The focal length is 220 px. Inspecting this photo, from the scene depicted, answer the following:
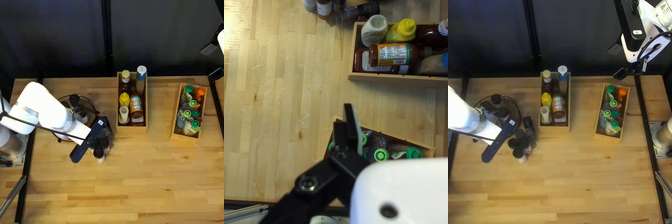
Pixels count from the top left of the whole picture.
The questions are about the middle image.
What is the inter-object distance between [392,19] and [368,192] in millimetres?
672

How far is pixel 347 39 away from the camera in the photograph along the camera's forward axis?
25.56 inches

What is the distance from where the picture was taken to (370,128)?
1.860 ft

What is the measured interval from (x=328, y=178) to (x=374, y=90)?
559mm

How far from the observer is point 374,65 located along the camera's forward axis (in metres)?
0.56

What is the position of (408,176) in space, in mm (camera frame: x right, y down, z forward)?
(28, 25, 86)

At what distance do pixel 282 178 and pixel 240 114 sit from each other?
0.23 meters

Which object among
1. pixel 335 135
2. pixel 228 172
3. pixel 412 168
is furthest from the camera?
pixel 228 172

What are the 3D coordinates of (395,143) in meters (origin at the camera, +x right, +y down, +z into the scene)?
(0.157, 0.082, 0.579)

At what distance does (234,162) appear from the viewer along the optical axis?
2.047 ft

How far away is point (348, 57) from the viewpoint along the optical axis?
0.65 m

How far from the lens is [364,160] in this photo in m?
0.11

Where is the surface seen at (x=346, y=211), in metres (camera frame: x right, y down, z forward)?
(0.030, 0.285, 0.626)

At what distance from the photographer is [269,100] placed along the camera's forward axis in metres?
0.64

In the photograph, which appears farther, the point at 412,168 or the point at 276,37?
the point at 276,37

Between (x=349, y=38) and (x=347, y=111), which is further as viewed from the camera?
(x=349, y=38)

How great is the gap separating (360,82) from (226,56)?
0.41 metres

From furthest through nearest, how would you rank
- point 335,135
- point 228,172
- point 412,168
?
point 228,172 > point 335,135 > point 412,168

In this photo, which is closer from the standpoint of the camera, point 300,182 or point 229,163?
point 300,182

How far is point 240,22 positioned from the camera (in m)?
0.64

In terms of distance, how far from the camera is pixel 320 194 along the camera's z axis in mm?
105

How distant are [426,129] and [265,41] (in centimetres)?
54.1

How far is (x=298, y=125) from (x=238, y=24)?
354 mm
